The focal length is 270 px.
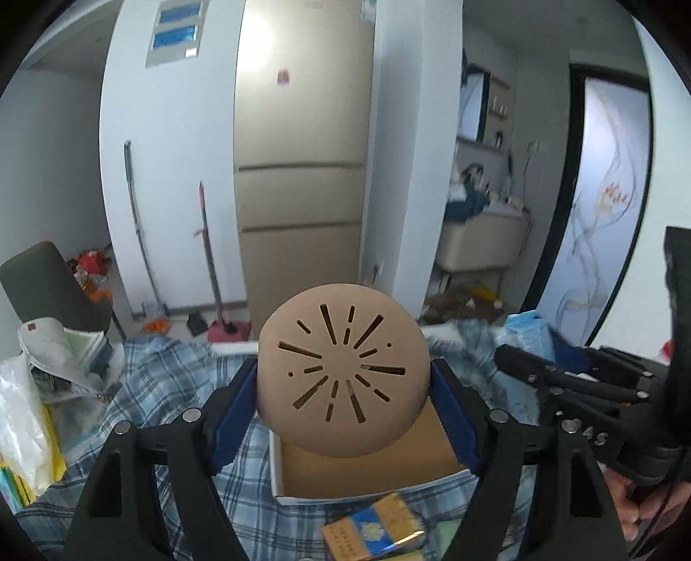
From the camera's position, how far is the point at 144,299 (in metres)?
1.44

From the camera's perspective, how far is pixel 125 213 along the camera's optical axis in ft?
3.67

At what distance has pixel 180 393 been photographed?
30.6cm

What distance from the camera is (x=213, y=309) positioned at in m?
1.66

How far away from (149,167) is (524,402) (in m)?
1.71

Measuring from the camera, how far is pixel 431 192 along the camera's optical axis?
4.002 ft

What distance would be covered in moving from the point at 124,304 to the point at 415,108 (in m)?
2.36

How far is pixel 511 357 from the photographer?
142 mm

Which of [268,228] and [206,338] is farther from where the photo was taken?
[206,338]

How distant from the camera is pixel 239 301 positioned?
169.4 centimetres

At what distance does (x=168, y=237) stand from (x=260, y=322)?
80.8cm

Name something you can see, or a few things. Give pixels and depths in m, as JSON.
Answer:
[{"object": "plaid cloth", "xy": [173, 380], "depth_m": 0.316}]

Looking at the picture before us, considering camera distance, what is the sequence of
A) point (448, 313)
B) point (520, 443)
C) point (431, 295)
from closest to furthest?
point (520, 443) → point (448, 313) → point (431, 295)

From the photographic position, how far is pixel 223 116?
107.4 centimetres

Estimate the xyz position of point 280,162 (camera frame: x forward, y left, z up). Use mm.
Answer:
(890, 242, 479)

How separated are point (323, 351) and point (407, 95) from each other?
138.6 cm

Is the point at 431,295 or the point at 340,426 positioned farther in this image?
the point at 431,295

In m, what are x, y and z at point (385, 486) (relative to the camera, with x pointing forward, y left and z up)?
(0.242, -0.046, -0.225)
